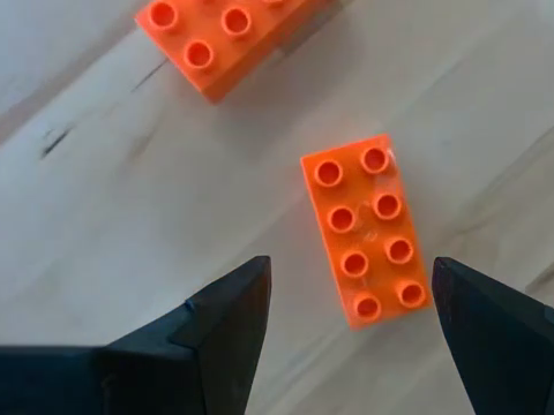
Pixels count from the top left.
Looking down the gripper's axis, the fingertips are behind the orange brick at (215, 35) by 3.6 centimeters.
In the wrist camera view, aligning the jaws with the red-orange block at (351, 172) takes a move of 0.1 centimeters to the left and 2.5 centimeters up.
The approach depth from the fingertips to the red-orange block at (351, 172) is about 2.6 centimeters.
To line the gripper up with the orange brick at (215, 35), it should move 4.6 centimeters to the left and 6.8 centimeters up.
